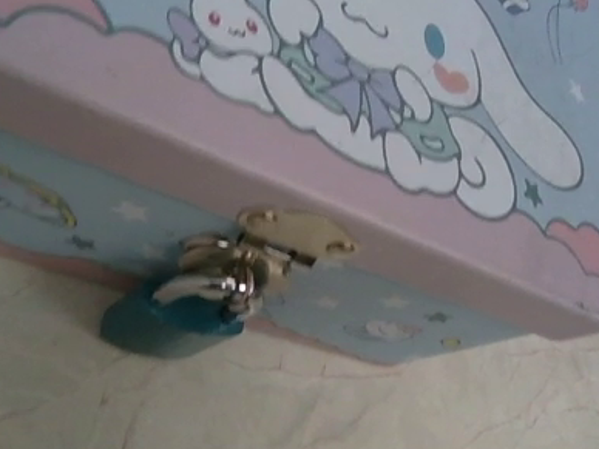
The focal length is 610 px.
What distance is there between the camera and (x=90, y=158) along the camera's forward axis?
3.57 inches

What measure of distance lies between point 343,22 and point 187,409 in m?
0.096

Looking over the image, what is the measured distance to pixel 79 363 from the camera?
135mm

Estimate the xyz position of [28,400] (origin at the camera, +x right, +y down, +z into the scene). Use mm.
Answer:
(-58, 38, 126)

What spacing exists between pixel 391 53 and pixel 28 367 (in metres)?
0.100

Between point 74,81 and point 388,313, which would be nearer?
point 74,81

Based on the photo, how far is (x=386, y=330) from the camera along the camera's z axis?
152 mm

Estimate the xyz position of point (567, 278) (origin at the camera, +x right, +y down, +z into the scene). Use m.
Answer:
(0.054, 0.011, 0.124)

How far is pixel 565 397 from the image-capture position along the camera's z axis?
0.769 ft

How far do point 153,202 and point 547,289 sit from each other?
7.7cm

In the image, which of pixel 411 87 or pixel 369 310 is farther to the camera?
pixel 369 310

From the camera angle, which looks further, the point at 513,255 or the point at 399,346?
the point at 399,346

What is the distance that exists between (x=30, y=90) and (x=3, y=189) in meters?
0.036

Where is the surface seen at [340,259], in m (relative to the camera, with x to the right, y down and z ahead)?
(0.007, 0.007, 0.113)

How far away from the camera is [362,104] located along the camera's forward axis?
0.107m

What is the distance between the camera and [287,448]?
0.518ft

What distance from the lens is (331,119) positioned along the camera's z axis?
10.2 cm

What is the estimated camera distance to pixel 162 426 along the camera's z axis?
0.461ft

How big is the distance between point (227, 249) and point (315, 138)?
0.027 metres

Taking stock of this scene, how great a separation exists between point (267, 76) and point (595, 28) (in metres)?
0.116

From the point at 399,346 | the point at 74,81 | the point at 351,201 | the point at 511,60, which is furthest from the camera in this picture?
the point at 399,346

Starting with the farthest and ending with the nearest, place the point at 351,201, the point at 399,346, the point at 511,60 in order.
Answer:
the point at 399,346 > the point at 511,60 > the point at 351,201

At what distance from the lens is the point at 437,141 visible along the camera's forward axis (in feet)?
0.376
